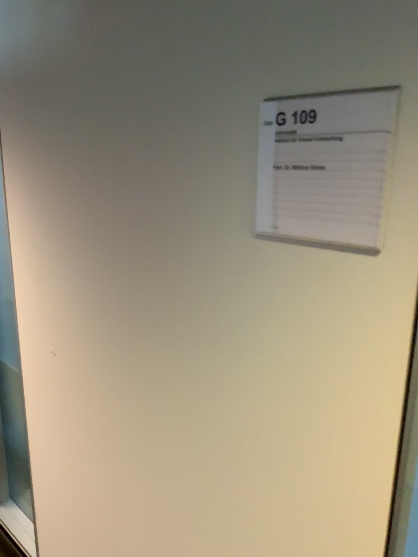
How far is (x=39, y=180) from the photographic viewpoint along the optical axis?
4.22ft

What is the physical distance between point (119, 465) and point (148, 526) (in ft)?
0.55

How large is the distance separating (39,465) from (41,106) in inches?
46.9

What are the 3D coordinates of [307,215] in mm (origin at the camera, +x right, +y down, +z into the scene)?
(152, -88, 708)

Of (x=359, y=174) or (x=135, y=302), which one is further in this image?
(x=135, y=302)

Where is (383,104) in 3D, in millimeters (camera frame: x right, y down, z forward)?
(230, -221, 603)

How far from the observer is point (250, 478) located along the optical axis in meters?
0.89

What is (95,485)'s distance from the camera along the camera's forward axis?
4.42ft

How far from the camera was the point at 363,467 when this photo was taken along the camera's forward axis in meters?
0.72

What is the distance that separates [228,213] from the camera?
2.71 feet

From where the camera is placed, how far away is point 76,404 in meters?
1.35

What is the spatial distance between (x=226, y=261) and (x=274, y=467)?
0.39m

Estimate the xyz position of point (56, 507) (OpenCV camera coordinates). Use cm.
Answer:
(-51, 80, 156)

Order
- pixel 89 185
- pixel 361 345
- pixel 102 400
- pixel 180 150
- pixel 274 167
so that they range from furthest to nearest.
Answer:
pixel 102 400 → pixel 89 185 → pixel 180 150 → pixel 274 167 → pixel 361 345

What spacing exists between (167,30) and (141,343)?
2.16ft

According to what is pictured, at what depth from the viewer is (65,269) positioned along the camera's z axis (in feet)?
4.15

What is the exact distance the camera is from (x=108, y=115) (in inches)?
40.0

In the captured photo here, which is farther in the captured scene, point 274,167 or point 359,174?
point 274,167

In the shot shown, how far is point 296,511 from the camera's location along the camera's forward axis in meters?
0.82

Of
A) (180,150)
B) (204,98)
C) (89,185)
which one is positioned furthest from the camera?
(89,185)

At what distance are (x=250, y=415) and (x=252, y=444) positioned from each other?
57mm

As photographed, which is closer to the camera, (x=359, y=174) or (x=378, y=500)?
(x=359, y=174)

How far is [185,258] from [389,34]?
0.52m
